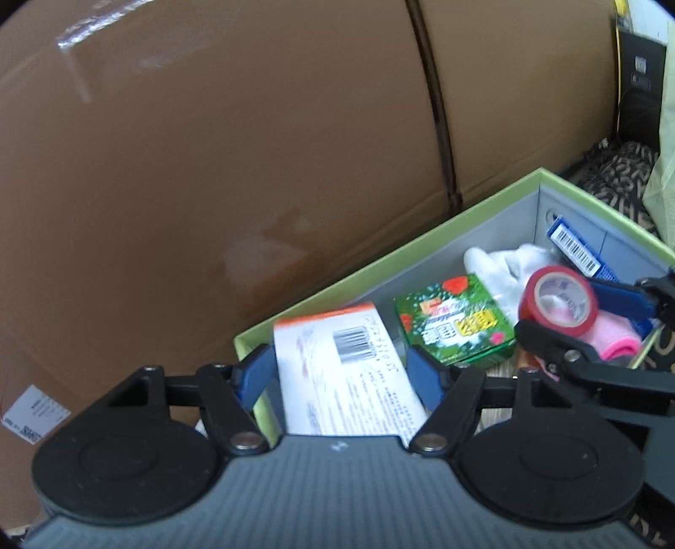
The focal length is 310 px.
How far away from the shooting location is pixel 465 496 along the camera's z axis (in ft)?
0.141

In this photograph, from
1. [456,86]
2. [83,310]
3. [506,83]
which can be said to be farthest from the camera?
[506,83]

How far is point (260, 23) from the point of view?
11.8cm

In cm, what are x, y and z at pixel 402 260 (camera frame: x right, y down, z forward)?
(4.2, -0.9, 20.4)

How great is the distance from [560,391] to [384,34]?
0.663ft

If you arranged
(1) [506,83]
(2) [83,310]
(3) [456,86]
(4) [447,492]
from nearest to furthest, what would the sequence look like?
(4) [447,492], (2) [83,310], (3) [456,86], (1) [506,83]

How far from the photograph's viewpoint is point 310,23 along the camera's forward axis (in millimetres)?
129

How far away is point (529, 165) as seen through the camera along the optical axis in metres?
0.281

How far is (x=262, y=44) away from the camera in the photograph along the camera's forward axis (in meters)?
0.125

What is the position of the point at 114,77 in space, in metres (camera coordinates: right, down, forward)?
(-0.104, -0.091, 0.096)

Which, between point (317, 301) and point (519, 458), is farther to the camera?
point (317, 301)

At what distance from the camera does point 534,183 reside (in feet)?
0.657

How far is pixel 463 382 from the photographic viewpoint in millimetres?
86

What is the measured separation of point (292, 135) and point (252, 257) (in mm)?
74

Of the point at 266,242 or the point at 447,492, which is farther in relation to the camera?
the point at 266,242

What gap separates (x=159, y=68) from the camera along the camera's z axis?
0.106m

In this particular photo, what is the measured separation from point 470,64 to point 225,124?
187 millimetres

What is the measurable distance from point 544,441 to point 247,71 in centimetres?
18.3

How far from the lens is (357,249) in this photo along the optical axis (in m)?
0.218

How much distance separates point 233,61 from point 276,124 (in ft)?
0.141

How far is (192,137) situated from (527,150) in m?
0.308

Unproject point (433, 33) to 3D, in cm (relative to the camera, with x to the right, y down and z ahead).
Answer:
(6.6, -16.5, 16.2)
